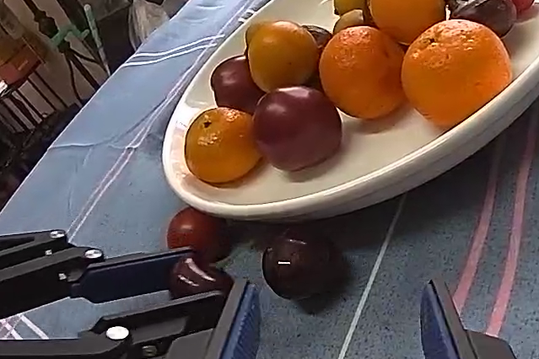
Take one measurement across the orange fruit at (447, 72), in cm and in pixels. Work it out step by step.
Real span ≈ 4.5 cm
Edges: (409, 101), (497, 37)
Span in the image = √((497 - 409)² + (101 - 37)²) = 109 px
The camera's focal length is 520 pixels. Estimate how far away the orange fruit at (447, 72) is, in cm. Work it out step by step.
Distance from the camera = focal length × real span / span in the image = 520 × 4.5 / 109 = 21.5 cm
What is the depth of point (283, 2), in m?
0.380
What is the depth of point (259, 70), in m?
0.278
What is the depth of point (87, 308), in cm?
27.6
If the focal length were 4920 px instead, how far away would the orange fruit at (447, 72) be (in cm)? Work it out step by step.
Distance from the camera = focal length × real span / span in the image = 4920 × 4.5 / 109 = 203.1 cm
